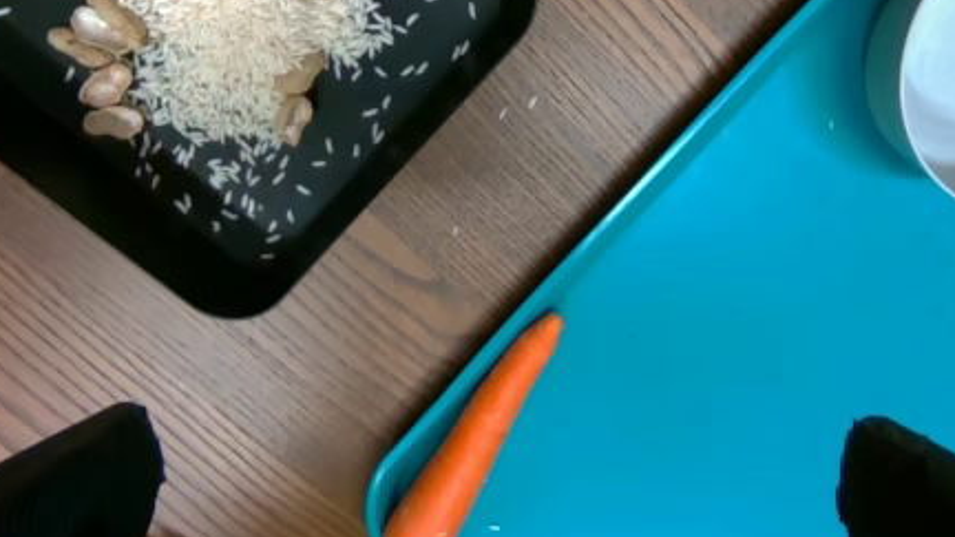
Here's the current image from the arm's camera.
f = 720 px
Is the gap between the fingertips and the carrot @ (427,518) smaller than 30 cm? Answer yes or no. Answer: Yes
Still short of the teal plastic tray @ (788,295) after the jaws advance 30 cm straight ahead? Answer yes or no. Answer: No
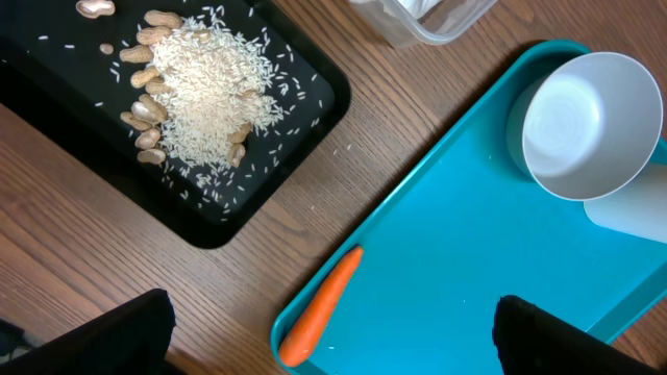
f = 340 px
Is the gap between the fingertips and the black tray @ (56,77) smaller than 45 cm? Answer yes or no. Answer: Yes
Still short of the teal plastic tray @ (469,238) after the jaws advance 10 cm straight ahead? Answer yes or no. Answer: Yes
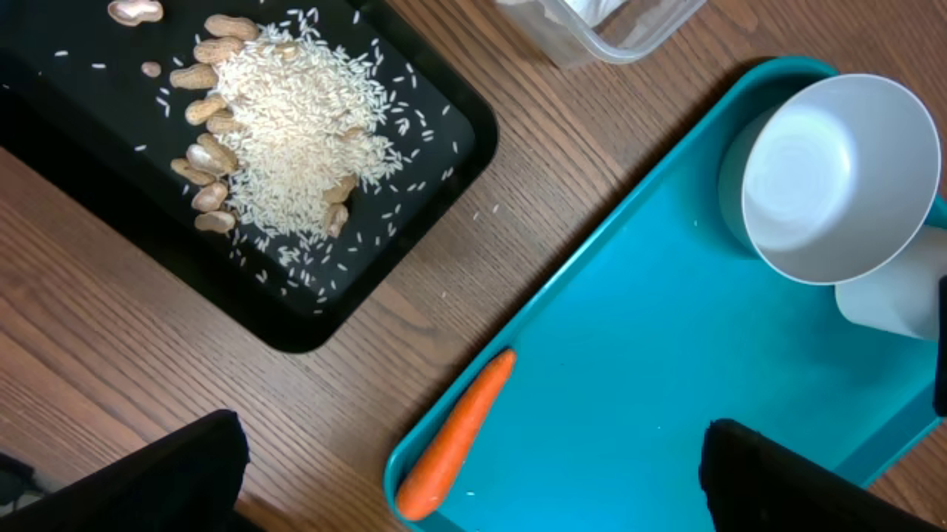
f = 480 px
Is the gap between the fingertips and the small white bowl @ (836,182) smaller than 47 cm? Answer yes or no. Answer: Yes
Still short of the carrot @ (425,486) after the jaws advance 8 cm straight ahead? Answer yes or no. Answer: Yes
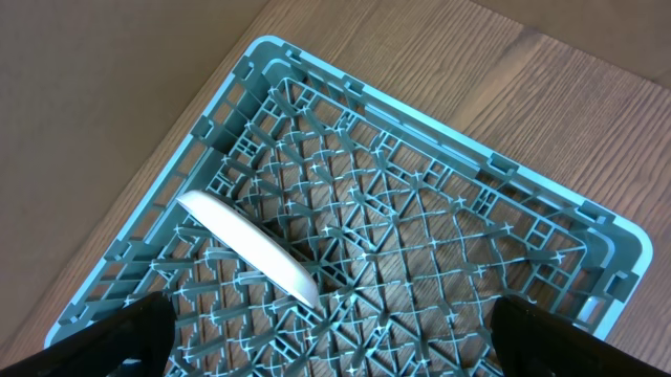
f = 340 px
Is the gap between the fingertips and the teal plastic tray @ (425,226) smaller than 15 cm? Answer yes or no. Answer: No
